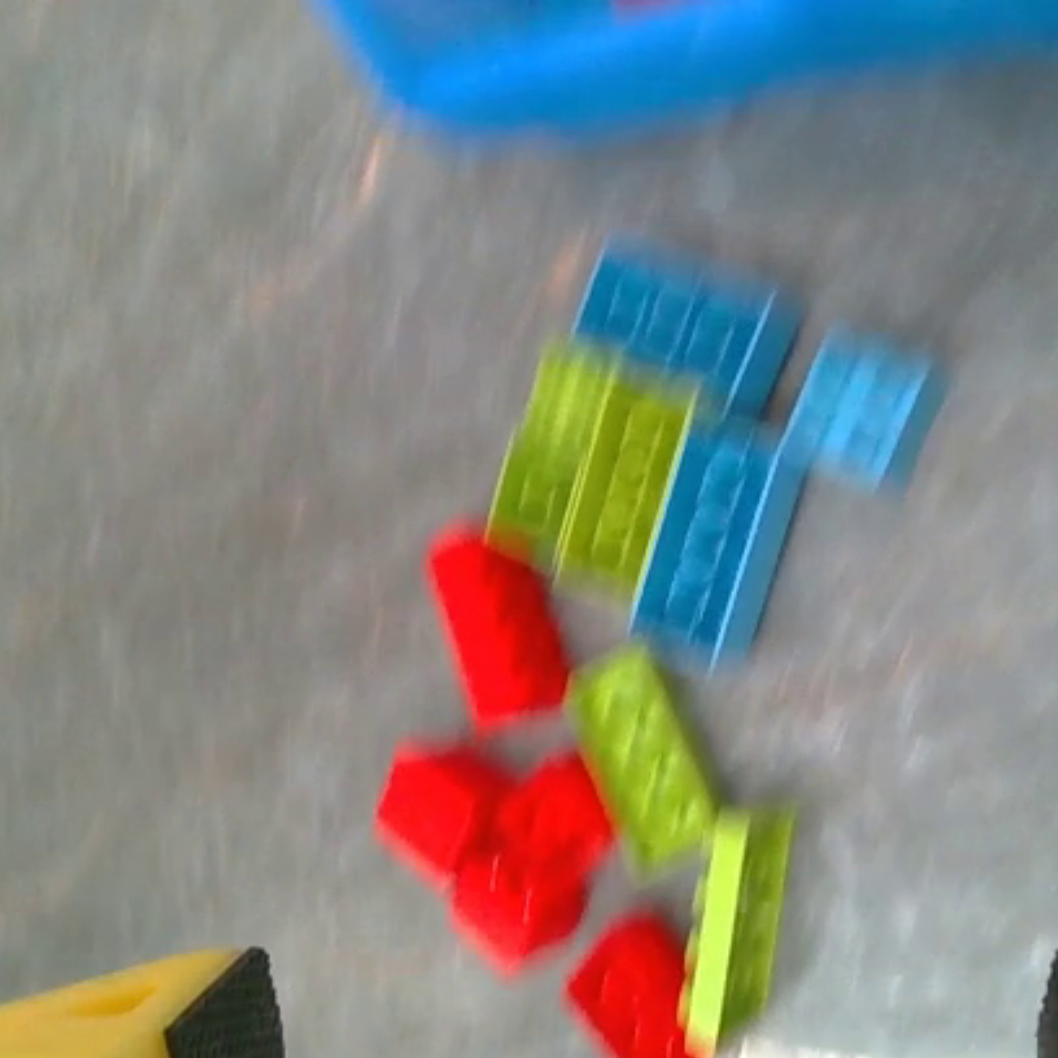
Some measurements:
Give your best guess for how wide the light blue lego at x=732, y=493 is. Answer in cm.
3.7 centimeters

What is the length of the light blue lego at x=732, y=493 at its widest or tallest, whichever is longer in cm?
6.7 centimeters

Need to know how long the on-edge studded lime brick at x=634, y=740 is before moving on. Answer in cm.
6.4 centimeters

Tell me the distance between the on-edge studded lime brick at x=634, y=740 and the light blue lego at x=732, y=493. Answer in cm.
8.2 centimeters

